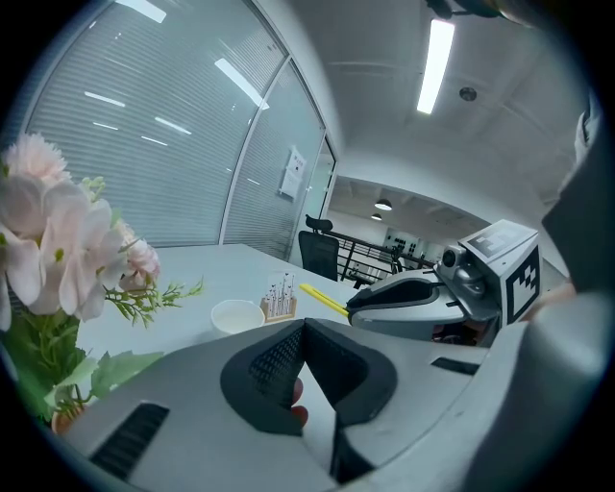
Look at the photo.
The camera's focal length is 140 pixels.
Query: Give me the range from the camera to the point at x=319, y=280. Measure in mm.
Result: Maybe 799 mm.
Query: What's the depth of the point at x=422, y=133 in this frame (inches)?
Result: Roughly 79.3 in from the viewpoint.
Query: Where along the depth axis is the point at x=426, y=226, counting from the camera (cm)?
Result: It's roughly 372.7 cm from the lens.
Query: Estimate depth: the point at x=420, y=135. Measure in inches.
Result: Maybe 80.4 in.
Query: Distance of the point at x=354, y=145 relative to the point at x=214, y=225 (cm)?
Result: It's about 299.9 cm.
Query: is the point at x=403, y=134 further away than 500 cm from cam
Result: no
